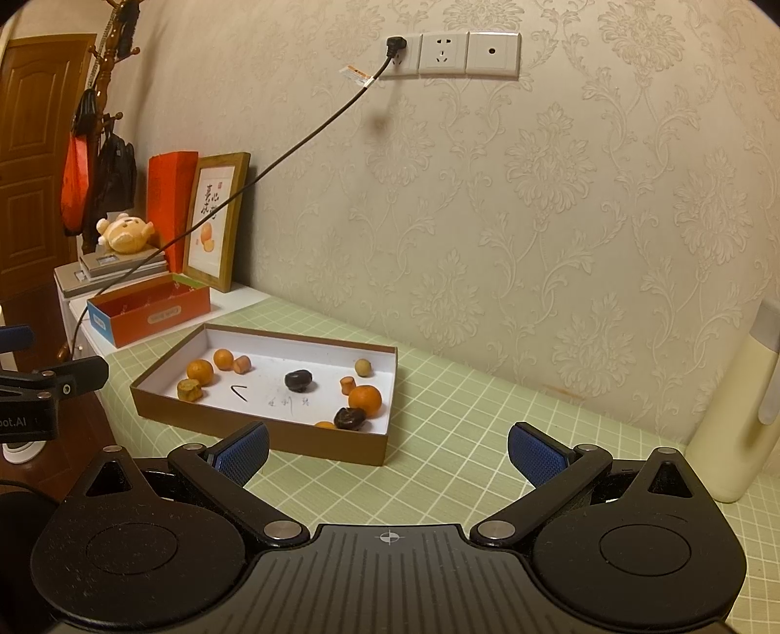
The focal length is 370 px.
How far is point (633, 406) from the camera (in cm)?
48.3
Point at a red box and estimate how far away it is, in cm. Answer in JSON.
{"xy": [131, 313], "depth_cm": 54.4}
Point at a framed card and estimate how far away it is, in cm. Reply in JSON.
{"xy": [220, 177], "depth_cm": 79.9}
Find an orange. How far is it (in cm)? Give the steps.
Location: (364, 397)
Opposite edges: (351, 390), (380, 407)
Span in pixels = √((380 − 351)² + (407 − 390)²) = 34 px
Real span ≈ 4.1 cm
Depth = focal length × real span ÷ span in pixels = 370 × 4.1 ÷ 34 = 44.6 cm
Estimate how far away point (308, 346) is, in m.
0.56
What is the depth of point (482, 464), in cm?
39.6
